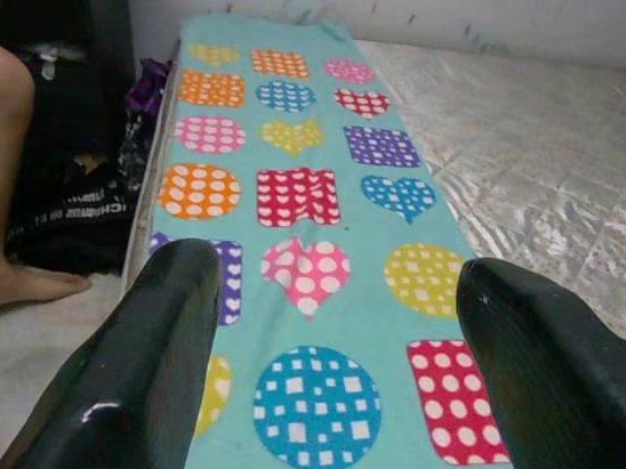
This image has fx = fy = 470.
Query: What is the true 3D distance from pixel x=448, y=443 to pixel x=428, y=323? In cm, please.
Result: ~14.8 cm
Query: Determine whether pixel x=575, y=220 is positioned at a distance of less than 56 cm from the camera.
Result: No.
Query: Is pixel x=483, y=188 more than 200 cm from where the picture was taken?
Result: No.
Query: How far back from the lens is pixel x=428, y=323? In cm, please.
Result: 55.8 cm or so.
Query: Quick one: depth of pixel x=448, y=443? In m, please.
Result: Somewhere near 0.445 m.
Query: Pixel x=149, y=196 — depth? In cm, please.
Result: Maybe 66.4 cm.
